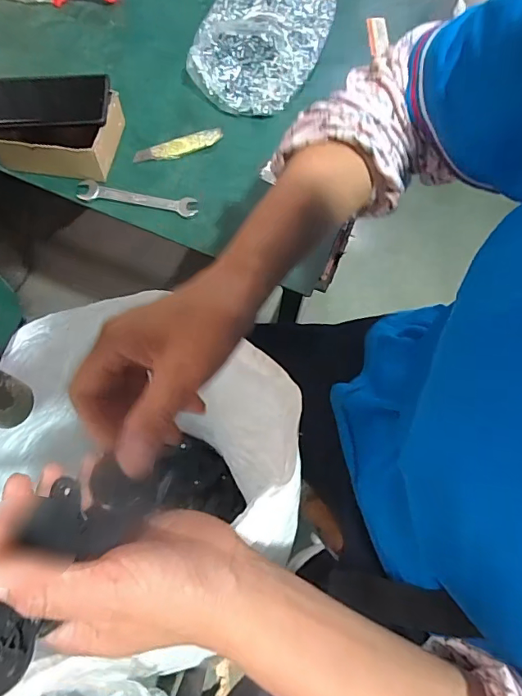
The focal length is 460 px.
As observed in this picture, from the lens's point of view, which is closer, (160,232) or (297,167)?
(297,167)

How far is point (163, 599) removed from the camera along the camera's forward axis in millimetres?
216

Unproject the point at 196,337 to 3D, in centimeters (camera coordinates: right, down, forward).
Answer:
(-3.5, -0.6, 24.3)

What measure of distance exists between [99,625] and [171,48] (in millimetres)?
643

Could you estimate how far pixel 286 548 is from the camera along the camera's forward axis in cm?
51.9

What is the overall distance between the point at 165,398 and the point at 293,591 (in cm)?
12.0

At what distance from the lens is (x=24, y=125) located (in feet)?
1.436

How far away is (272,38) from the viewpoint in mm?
559

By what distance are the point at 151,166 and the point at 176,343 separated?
34.9cm

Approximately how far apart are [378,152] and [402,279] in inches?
34.94

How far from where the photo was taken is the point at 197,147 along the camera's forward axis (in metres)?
0.514

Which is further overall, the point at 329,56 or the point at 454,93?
the point at 329,56

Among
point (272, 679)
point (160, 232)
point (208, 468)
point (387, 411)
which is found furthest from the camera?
point (208, 468)

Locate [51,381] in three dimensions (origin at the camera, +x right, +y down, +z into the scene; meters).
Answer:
(-0.252, 0.039, 0.537)

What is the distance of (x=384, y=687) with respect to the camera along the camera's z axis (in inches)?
9.68

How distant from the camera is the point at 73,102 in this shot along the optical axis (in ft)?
1.456

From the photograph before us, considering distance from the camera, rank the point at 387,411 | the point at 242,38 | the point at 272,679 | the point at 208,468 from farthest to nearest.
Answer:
the point at 208,468 → the point at 242,38 → the point at 387,411 → the point at 272,679

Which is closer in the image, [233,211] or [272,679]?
[272,679]

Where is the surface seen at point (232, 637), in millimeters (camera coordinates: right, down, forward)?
(-15, 132, 228)

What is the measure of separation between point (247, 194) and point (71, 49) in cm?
31.4

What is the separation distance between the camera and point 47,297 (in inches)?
45.84

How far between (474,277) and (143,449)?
22.4 cm

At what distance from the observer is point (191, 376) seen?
0.242 meters
